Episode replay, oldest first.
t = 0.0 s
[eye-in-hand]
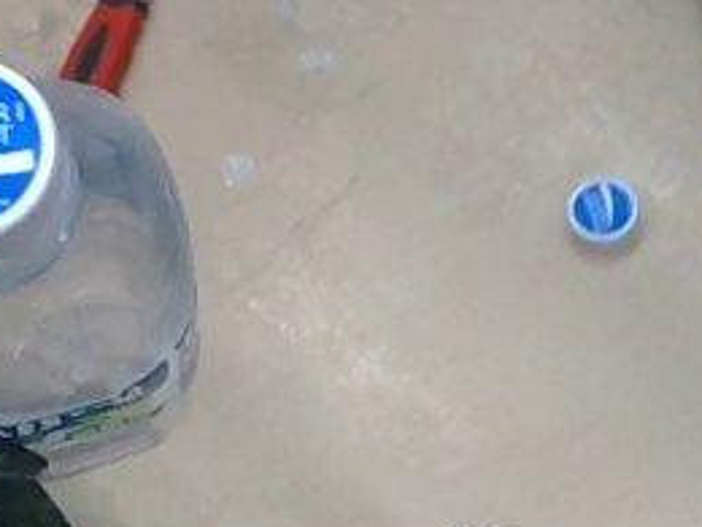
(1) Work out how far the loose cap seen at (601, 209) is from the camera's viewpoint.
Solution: 54.1 cm
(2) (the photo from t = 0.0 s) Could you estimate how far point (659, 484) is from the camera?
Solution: 51.1 cm
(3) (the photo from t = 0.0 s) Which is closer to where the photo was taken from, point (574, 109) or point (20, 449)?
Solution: Point (20, 449)
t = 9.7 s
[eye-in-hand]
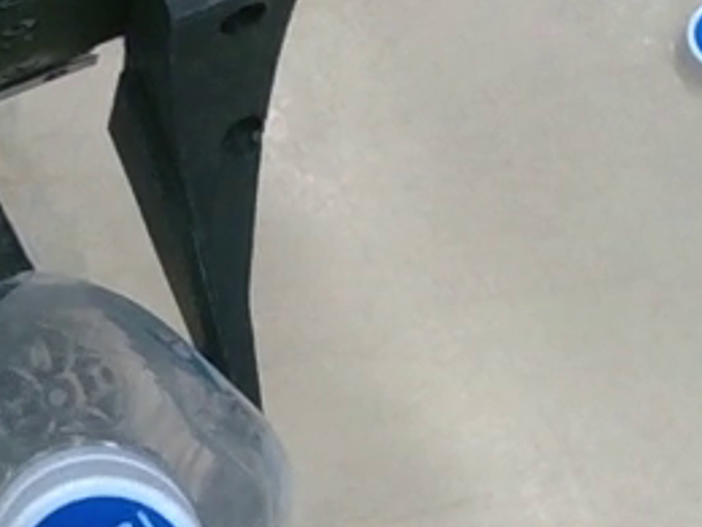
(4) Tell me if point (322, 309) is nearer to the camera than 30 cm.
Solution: Nope
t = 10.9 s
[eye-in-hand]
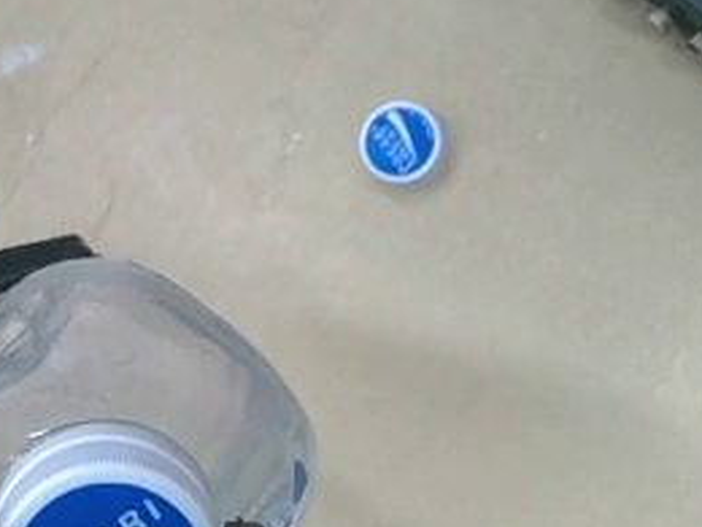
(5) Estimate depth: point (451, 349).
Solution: 43.3 cm
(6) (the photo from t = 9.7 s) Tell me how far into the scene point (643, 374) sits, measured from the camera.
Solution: 46.1 cm
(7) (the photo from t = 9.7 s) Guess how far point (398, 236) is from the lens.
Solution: 47.4 cm
